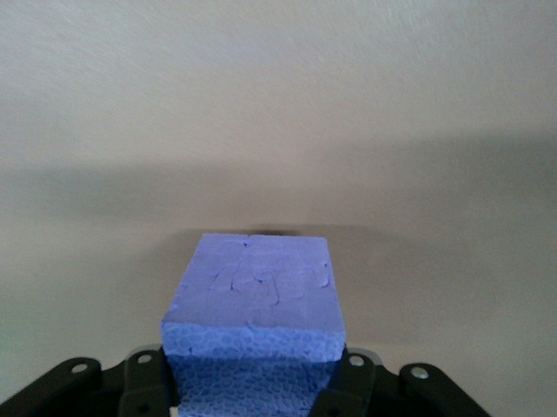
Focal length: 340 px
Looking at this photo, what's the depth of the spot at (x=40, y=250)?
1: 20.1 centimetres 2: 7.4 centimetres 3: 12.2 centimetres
1
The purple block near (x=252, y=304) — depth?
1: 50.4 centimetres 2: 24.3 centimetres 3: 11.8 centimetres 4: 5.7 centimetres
3
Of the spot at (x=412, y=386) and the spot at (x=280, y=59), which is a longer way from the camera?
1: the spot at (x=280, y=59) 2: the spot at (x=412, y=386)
1
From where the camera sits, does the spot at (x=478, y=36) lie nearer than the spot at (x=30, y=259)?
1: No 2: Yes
2
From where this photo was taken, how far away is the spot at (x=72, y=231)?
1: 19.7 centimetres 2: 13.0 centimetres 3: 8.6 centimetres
1
